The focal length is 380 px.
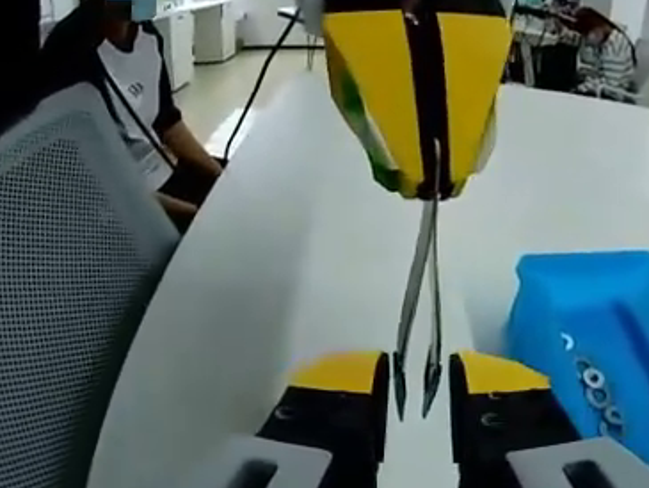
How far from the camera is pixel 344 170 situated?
40.7 cm

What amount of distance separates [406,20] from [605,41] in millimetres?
2238

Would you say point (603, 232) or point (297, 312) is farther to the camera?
point (603, 232)

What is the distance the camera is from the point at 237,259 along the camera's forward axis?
30.2cm

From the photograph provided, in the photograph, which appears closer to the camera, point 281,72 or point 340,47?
point 340,47

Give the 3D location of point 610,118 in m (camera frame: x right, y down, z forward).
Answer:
(0.572, -0.244, 0.567)

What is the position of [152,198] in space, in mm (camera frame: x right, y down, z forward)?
(-153, -33, 304)

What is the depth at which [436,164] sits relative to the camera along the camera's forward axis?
7.6 centimetres

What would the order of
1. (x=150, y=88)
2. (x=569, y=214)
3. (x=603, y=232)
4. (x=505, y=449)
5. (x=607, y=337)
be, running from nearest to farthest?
(x=505, y=449) < (x=607, y=337) < (x=603, y=232) < (x=569, y=214) < (x=150, y=88)

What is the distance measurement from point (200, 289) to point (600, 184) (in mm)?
453

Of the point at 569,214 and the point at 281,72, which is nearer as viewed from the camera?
the point at 569,214

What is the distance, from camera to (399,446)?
179 mm

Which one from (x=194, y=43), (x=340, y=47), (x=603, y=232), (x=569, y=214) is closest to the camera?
(x=340, y=47)

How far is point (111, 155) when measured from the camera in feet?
0.86

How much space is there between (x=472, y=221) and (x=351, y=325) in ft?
0.53

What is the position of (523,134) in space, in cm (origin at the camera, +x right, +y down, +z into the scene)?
(29.6, -16.2, 49.0)

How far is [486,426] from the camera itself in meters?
0.07

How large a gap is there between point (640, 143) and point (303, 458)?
0.73 meters

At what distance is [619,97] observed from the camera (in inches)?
59.64

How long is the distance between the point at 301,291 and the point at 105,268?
15.6 centimetres

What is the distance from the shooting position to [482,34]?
0.08 m

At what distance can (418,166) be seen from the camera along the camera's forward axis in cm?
7.4

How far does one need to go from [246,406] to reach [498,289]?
0.643ft
